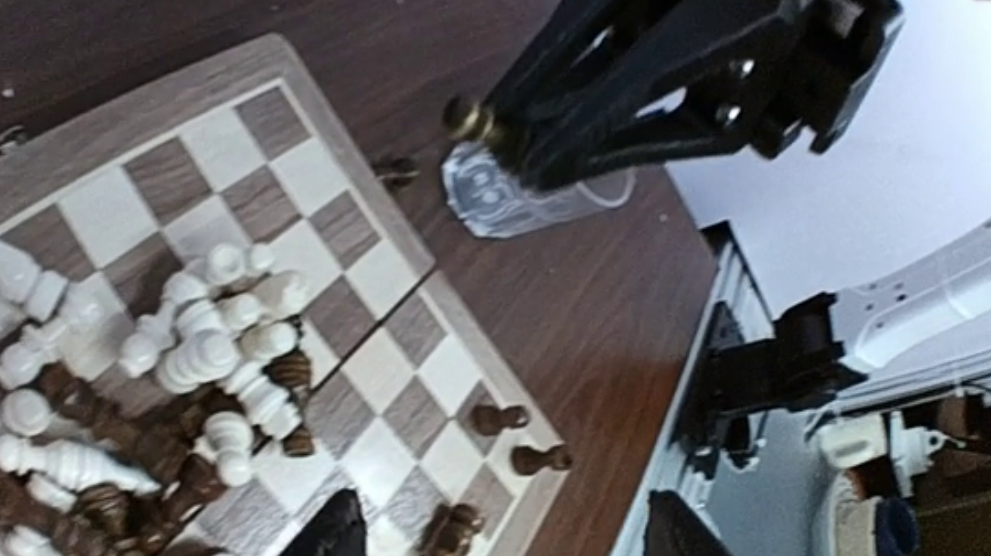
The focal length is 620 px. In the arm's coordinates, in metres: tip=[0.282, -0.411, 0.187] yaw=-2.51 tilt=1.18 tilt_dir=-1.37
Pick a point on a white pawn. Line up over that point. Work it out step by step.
White pawn: at (225, 430)
Going straight down, the gripper lands at: (201, 511)
Error right in the image ≈ -0.004 m
Error up in the image ≈ 0.028 m
Image right, in the arm's axes = (cos(yaw), sin(yaw)) = (cos(-2.51), sin(-2.51)) = (-0.807, -0.590)
Image up, in the arm's axes = (-sin(yaw), cos(yaw)) = (0.590, -0.807)
Move = error right × image right + error up × image up = -0.004 × (-0.807, -0.590) + 0.028 × (0.590, -0.807) = (0.020, -0.020) m
Target = tip + move = (0.282, -0.411) + (0.020, -0.020) = (0.302, -0.431) m
Length of the move = √(0.020² + (-0.020)²) = 0.028 m
Already lined up (within 0.02 m)? 0.028 ≥ 0.02, so no
